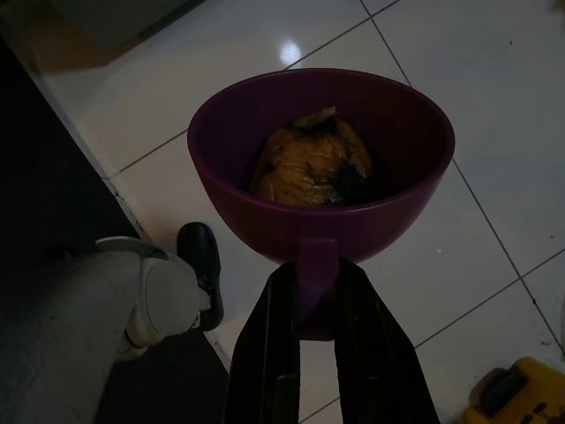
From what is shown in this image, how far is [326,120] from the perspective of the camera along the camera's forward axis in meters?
0.18

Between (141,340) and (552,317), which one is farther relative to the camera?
(552,317)

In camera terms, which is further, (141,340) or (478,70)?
(478,70)

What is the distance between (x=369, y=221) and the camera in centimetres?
9.7

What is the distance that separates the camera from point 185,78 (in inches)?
24.14

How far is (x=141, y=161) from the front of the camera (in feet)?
2.05

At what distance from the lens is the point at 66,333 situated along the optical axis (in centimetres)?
18.0

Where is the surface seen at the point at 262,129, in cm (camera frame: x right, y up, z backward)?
(-0.8, 3.6, -16.4)

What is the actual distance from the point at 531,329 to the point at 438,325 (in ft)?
0.62

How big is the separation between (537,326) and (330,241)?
80.2 cm

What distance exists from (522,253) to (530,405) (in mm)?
271

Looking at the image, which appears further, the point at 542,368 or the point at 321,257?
the point at 542,368

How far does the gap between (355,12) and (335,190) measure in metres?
0.57

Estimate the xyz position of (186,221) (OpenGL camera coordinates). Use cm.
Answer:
(-16.8, -2.6, -63.9)

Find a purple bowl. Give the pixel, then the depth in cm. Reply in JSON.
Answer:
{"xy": [265, 226], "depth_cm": 10.4}

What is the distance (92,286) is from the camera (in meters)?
0.22

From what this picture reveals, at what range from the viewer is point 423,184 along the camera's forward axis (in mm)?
98

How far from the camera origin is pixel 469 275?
682 millimetres
